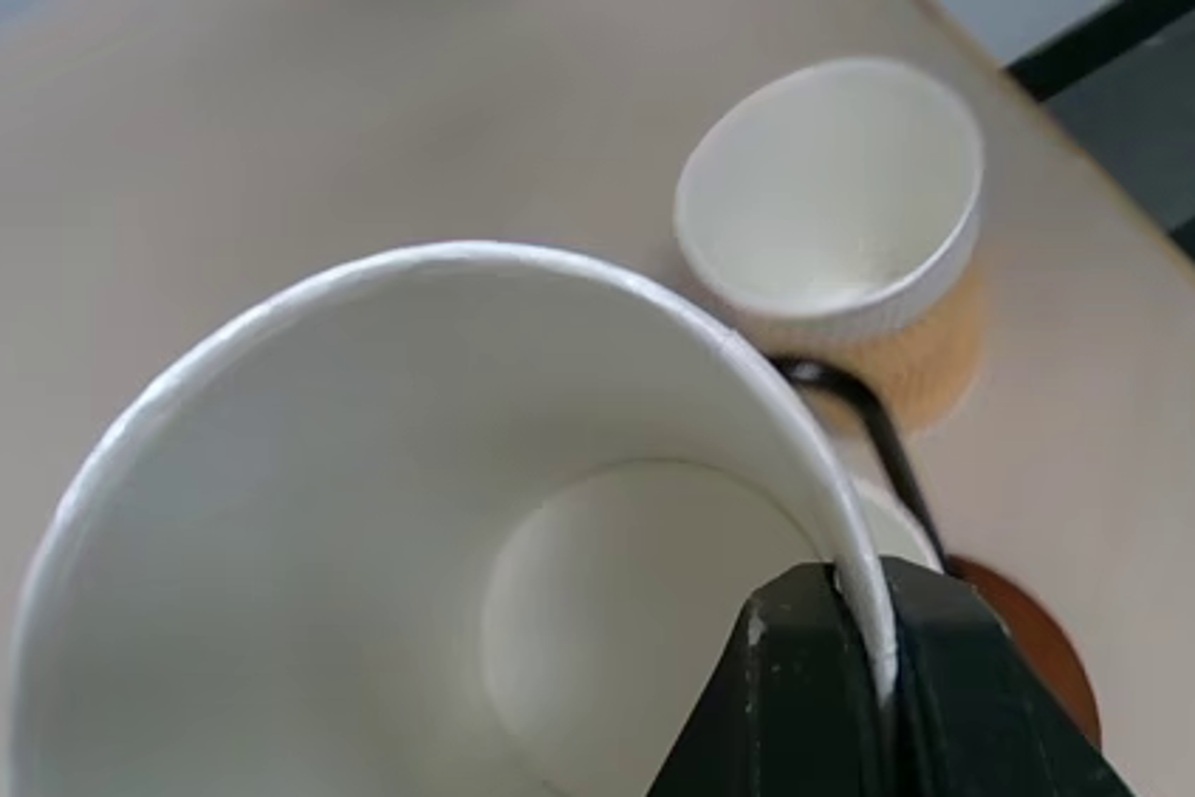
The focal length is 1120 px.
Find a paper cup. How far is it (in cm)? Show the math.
Location: (809, 190)
Opposite edges: (707, 137), (978, 284)
Size in pixels = sqrt((978 - 707)**2 + (284 - 137)**2) = 308 px
Real size ~ 8.0 cm
Depth = focal length * real size / size in pixels = 1120 * 8.0 / 308 = 29.1 cm
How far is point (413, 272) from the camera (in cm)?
7.9
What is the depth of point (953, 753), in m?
0.066
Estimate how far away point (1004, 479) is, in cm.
31.0
